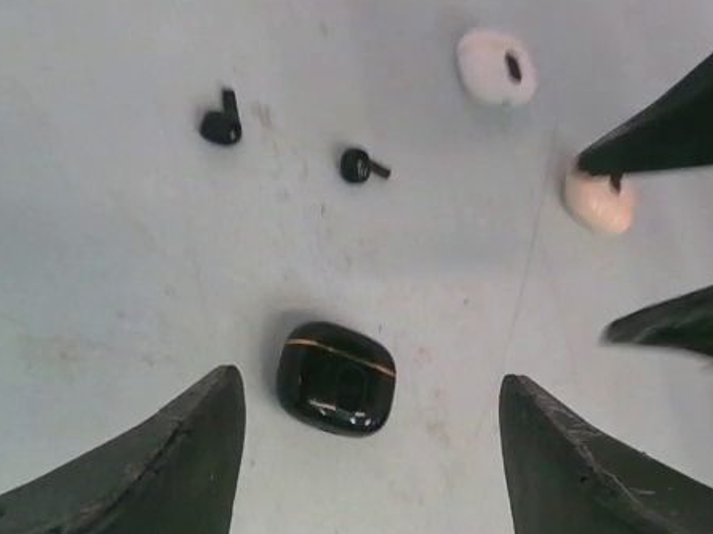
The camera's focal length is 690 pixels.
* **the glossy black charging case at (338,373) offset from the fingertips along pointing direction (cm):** 7.9
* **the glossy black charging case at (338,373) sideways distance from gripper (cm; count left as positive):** 1.4
